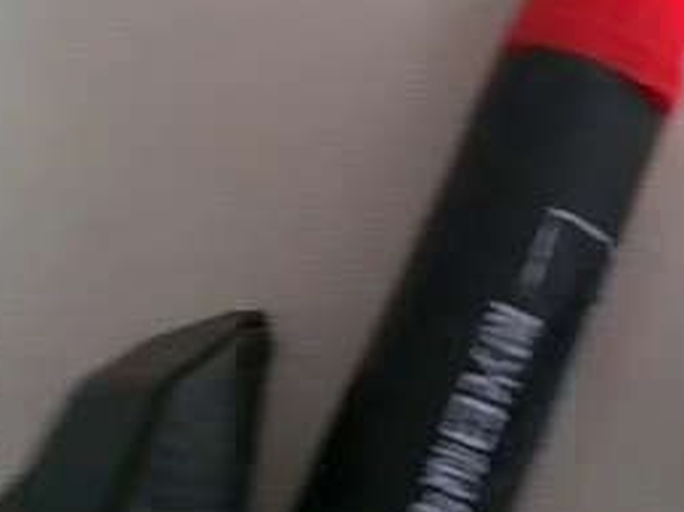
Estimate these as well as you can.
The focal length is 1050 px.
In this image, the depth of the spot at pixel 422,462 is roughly 84mm.
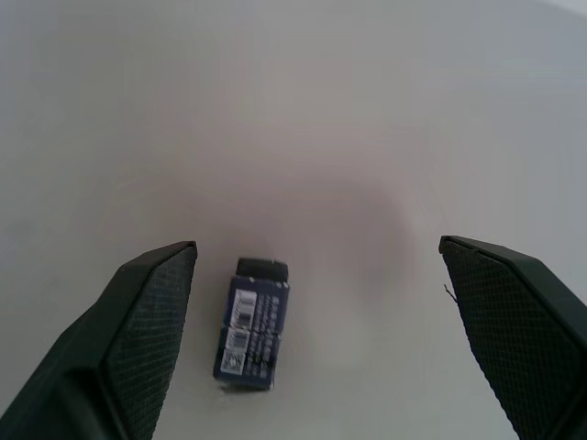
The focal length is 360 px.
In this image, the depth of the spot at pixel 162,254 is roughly 82mm.
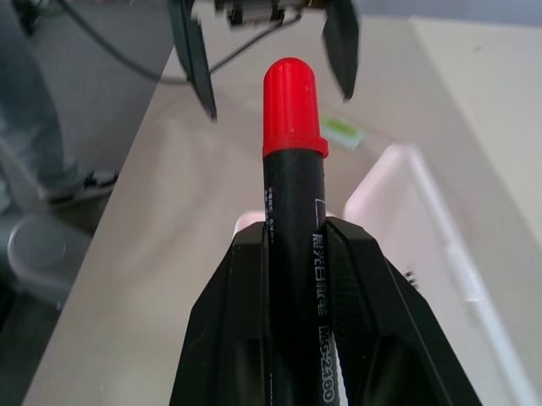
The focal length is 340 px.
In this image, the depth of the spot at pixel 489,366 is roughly 131mm.
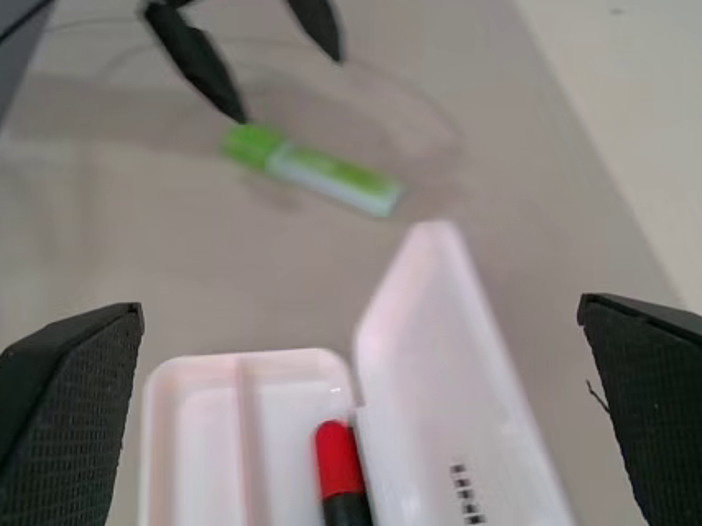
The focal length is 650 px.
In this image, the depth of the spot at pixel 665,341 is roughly 82mm.
